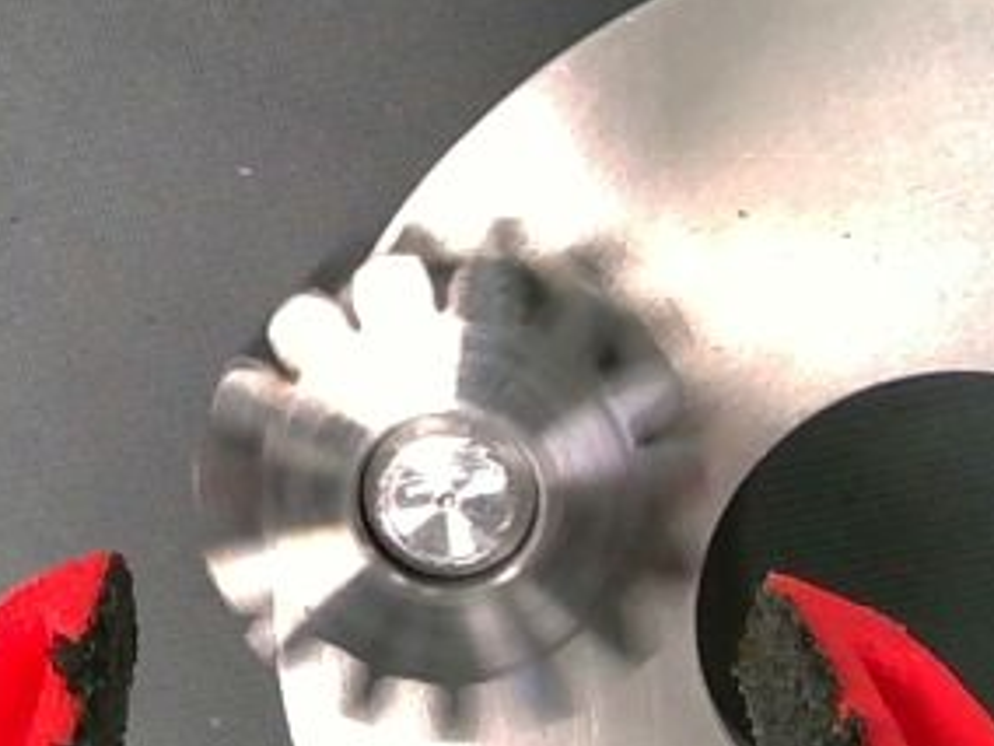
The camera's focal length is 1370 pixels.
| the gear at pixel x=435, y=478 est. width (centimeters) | 4.6 |
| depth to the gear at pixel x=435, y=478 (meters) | 0.129 |
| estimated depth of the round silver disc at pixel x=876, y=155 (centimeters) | 13.0 |
